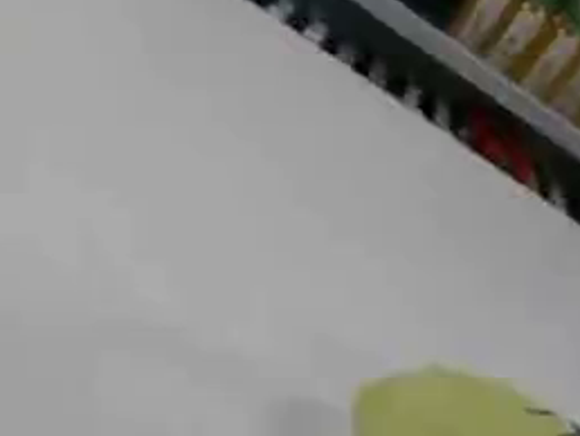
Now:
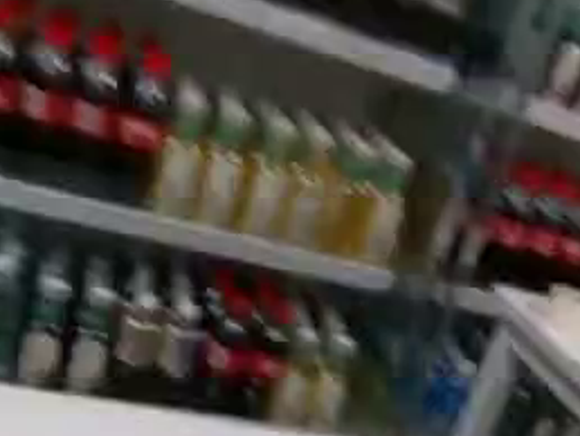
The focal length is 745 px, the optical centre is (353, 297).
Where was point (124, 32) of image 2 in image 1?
out of view
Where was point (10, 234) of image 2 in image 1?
[317, 13]
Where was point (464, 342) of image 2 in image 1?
out of view
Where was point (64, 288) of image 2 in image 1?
hidden
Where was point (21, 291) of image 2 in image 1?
hidden
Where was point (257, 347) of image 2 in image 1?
hidden
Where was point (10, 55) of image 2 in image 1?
out of view
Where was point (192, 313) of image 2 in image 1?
hidden
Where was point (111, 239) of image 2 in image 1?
[390, 52]
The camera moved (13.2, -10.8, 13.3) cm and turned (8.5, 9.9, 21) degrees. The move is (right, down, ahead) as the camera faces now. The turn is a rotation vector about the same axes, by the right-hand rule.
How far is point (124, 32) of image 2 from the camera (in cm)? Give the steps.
In image 1: out of view, so can't triangulate
Depth ≈ 126.5 cm
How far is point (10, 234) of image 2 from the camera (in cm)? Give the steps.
In image 1: (317, 13)
Lens distortion: small
With the camera's turn undone = (317, 13) rotated by (-8.5, -9.9, -21) degrees = (113, 178)
Parallax in x = 113 - 10 = 103 px
Pixels from centre = 113 - 353 = -240 px
Depth = (focal length × move right - pixels from centre × move ahead) / parallax = (745 × 13.2 - (-240) × 13.3) / 103 = (9834 - (-3192)) / 103 = 13026 / 103 = 126.5 cm
